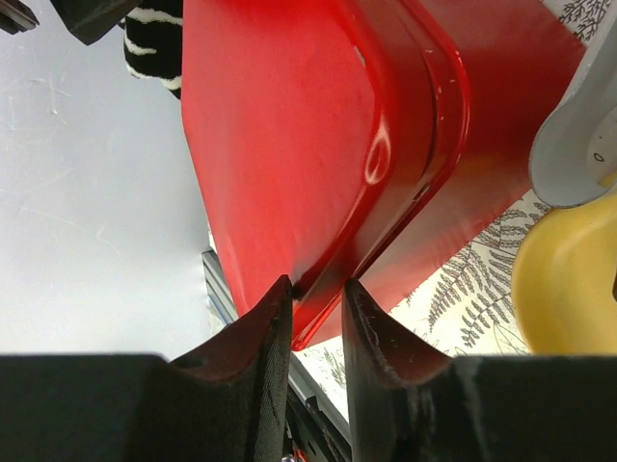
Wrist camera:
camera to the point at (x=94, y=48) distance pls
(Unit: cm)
48.1 cm

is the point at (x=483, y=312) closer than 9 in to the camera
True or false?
True

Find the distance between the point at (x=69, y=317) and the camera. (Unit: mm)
589 mm

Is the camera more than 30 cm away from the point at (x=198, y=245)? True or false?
True

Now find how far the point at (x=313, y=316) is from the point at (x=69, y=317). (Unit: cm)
56.3 cm

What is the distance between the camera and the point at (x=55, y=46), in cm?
46.5 cm

